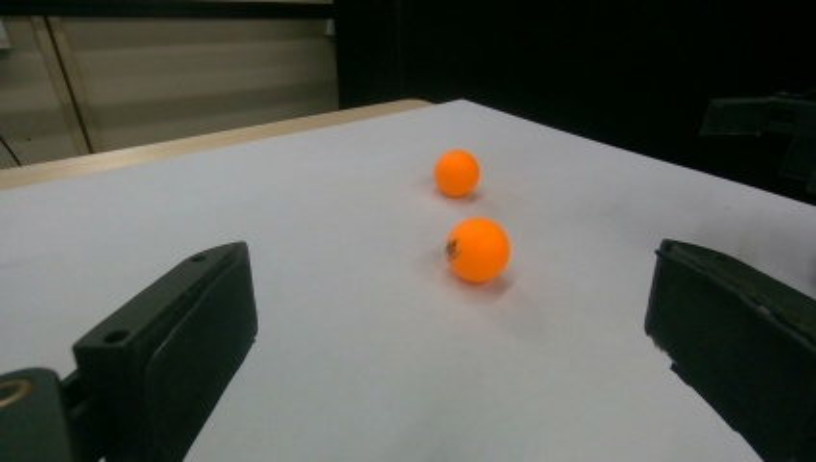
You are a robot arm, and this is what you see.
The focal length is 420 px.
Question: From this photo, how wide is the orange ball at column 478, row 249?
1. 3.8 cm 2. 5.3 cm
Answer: 1

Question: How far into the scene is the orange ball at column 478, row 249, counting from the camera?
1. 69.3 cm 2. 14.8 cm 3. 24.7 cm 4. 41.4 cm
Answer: 3

